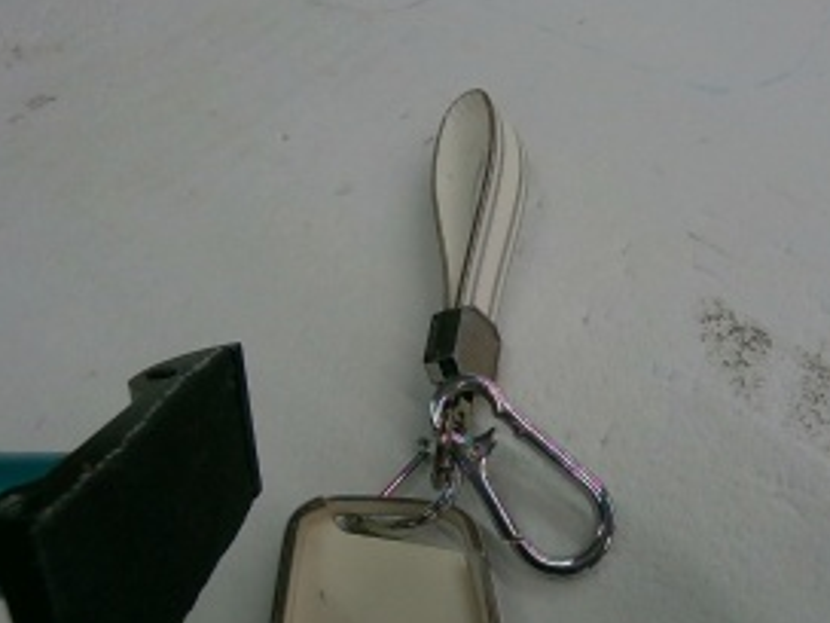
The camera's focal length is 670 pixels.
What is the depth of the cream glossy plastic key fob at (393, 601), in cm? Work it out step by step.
True size ≈ 3.8 cm
Opposite edges: (276, 601), (495, 601)
Apparent size = 495 − 276 = 219 px
Depth = focal length × true size ÷ apparent size = 670 × 3.8 ÷ 219 = 11.6 cm
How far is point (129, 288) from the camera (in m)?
0.166
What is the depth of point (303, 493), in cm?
13.7
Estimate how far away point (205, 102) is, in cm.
21.1
